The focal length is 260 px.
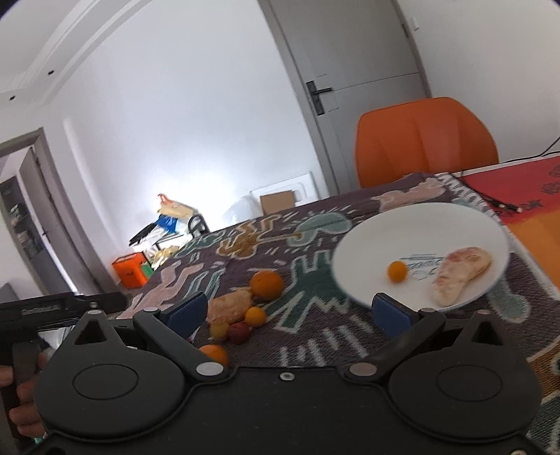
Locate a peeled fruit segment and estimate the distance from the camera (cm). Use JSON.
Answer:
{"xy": [460, 277], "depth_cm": 21.6}

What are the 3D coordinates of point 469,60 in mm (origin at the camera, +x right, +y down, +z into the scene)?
(826, -774, 767)

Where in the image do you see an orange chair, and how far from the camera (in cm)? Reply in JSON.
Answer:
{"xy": [425, 140], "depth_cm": 71.3}

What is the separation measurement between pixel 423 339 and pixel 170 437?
2.79 inches

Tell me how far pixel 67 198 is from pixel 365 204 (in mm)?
2874

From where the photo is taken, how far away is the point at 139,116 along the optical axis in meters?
1.723

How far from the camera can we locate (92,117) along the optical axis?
1.752m

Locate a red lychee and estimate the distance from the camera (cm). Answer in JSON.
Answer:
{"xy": [239, 333], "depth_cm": 27.5}

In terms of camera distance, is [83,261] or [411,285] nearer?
[411,285]

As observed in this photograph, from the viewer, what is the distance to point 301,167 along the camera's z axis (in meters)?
1.759

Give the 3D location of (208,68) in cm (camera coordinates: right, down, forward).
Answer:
(-54.9, -113.8, 151.6)

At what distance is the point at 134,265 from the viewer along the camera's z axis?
2.223 m

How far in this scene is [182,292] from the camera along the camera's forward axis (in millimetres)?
423

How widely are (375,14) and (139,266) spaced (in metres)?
2.846

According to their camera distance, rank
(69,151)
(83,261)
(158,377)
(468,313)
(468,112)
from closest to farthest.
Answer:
(158,377), (468,313), (468,112), (69,151), (83,261)

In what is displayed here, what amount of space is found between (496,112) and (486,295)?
3.443 ft

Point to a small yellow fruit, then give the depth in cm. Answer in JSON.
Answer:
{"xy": [256, 316], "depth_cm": 28.9}

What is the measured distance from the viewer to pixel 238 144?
174.9 centimetres

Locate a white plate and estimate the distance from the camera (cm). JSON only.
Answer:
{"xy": [403, 228], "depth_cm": 33.1}

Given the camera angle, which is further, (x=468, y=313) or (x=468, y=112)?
(x=468, y=112)

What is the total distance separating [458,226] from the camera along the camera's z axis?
28.1 cm

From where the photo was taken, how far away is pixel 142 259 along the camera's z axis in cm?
218.7
